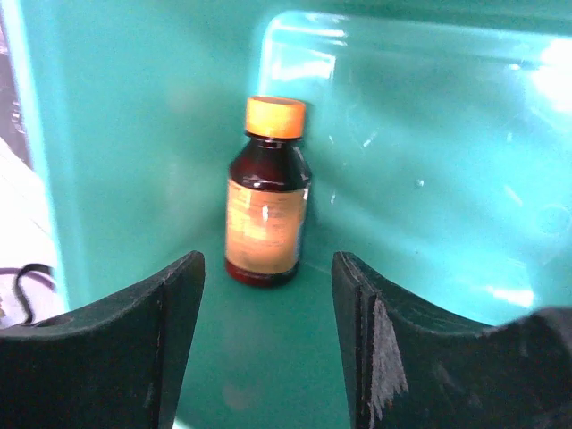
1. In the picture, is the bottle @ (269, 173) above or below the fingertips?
above
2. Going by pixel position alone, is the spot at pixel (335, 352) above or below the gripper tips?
below
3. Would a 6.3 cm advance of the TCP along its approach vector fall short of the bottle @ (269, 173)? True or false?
false
